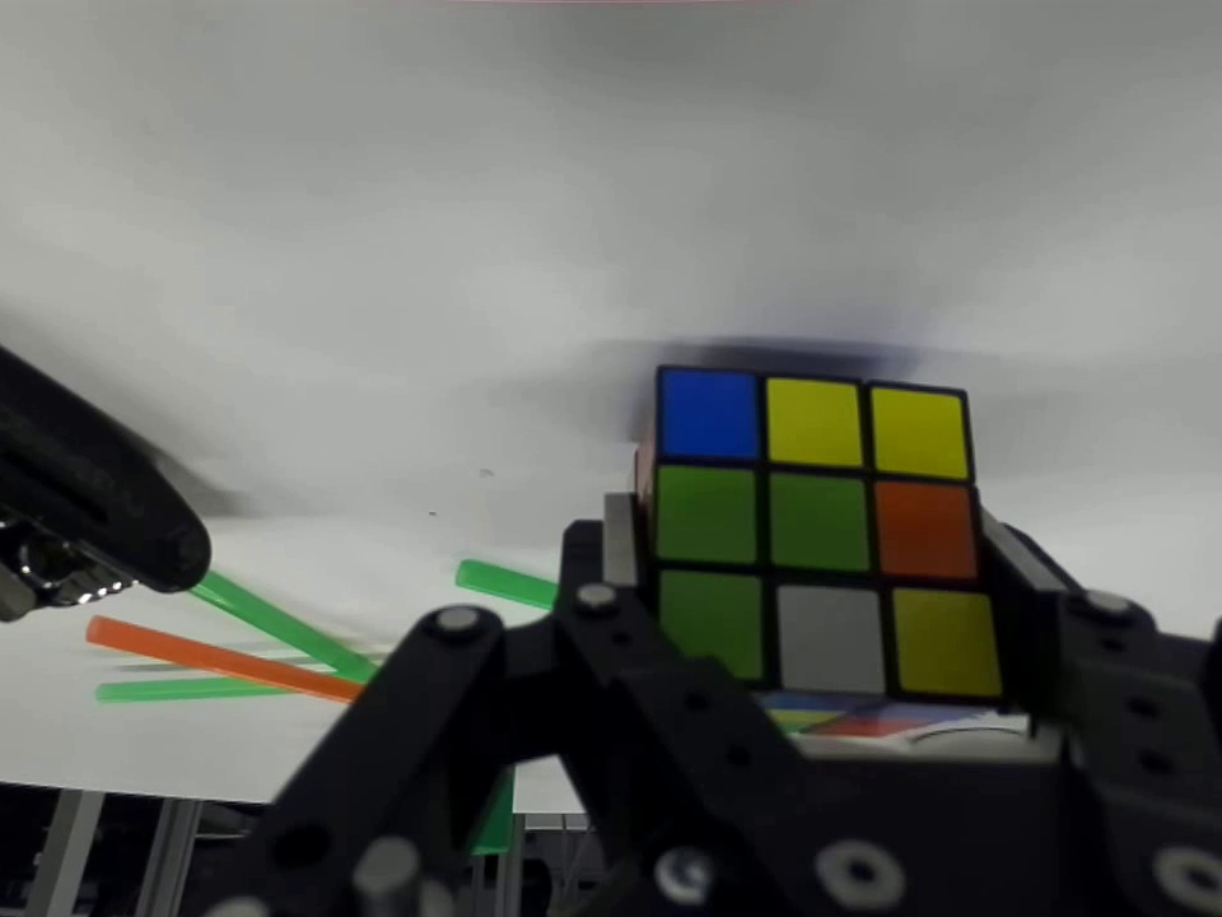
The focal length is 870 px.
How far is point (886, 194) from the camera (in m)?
0.129
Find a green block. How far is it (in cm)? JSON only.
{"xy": [705, 494], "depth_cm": 14.7}
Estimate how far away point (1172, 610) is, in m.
0.276
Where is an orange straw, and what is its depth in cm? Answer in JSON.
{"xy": [117, 634], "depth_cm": 24.3}
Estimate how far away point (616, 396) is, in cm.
17.6
